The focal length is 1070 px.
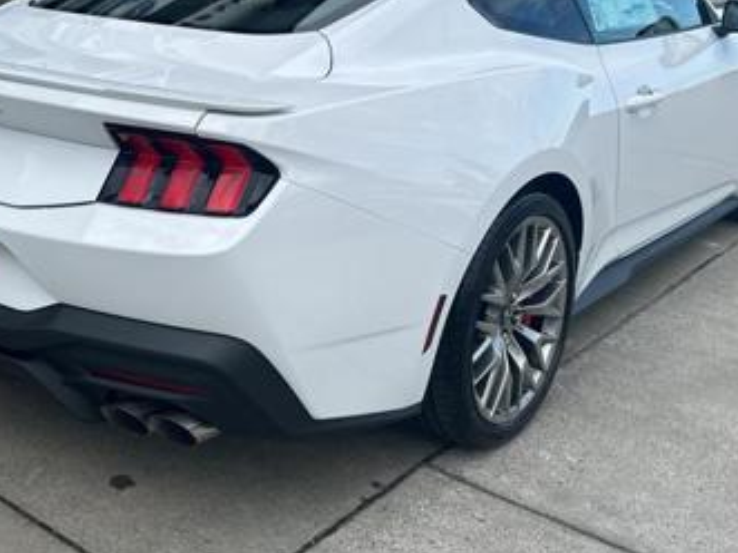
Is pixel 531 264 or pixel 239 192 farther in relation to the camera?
pixel 531 264

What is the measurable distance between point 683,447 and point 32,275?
2006 mm

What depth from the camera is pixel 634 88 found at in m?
3.64

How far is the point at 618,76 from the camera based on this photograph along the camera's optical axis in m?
3.56

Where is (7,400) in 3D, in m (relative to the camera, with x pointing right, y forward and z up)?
(-1.13, 3.29, -0.39)

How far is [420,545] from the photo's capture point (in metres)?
2.73

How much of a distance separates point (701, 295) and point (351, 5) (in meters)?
2.39

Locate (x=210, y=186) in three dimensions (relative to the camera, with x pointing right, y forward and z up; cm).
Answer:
(-34, 228, 20)

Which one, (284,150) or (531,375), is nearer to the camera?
(284,150)

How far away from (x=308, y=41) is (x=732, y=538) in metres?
1.68

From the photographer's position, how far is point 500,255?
3009 millimetres

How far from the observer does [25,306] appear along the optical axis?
2455mm

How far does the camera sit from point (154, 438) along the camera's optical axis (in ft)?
10.3

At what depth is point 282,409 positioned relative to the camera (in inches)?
96.2

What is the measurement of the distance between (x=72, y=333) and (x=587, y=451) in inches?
64.2

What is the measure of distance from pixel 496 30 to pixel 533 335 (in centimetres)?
92

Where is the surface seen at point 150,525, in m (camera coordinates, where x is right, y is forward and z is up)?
(-0.56, 2.72, -0.63)

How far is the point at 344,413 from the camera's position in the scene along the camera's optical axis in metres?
2.60

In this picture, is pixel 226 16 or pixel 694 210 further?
pixel 694 210

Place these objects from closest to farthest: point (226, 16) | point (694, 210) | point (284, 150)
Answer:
point (284, 150), point (226, 16), point (694, 210)

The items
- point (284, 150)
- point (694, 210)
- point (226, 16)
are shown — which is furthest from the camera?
point (694, 210)

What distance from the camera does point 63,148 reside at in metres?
2.43

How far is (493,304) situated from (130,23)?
1.32 meters
